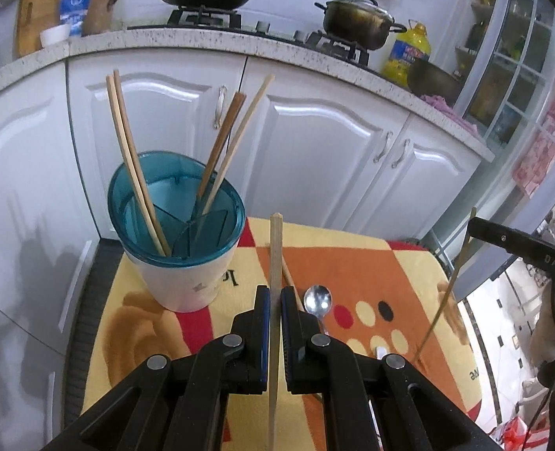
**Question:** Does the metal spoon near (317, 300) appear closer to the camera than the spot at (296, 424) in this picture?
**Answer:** No.

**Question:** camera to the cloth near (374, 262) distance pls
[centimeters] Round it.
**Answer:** Roughly 39 centimeters.

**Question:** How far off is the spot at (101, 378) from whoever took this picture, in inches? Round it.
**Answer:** Roughly 6 inches.

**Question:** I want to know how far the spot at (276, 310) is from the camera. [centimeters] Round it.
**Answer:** Roughly 11 centimeters.

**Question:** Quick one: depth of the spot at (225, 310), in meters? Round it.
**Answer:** Roughly 0.27 meters.

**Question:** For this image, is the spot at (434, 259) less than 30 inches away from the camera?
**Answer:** Yes.

